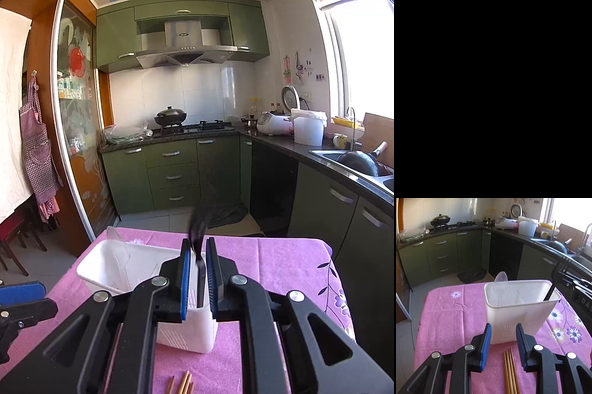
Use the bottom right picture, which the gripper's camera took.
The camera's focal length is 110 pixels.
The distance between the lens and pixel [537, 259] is 0.854 meters.
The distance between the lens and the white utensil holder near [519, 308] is 0.173 meters.
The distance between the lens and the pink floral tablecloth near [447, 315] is 0.336 meters.
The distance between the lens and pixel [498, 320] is 0.189 meters.
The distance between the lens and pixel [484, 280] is 1.730 meters.
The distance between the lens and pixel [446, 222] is 1.277 meters.
